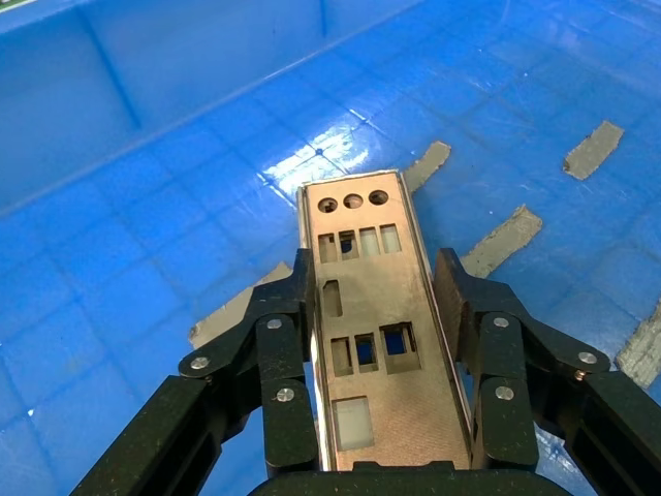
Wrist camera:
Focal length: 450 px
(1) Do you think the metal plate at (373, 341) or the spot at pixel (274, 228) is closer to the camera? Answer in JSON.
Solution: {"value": "metal plate at (373, 341)"}
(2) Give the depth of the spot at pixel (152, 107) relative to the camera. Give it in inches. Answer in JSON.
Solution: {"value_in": 8.2}
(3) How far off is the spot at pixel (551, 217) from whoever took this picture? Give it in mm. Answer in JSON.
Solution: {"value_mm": 189}
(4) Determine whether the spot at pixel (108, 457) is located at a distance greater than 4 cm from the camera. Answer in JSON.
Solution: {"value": true}
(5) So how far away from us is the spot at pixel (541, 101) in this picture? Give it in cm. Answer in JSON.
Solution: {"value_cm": 23.1}
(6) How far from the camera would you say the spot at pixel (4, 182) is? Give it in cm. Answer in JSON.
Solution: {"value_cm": 18.7}
